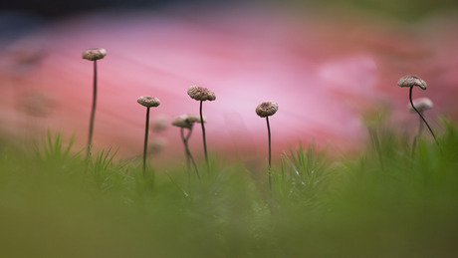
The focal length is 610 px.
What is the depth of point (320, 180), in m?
0.20
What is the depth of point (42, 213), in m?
0.17
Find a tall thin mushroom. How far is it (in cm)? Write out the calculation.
Location: (94, 58)
Edges: (87, 158), (95, 49)
Apparent size = √((95 − 87)² + (158 − 49)²) = 109 px
True size ≈ 4.0 cm
Distance from the camera = focal length × true size ÷ apparent size = 610 × 4.0 ÷ 109 = 22.4 cm
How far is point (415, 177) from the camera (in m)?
0.18
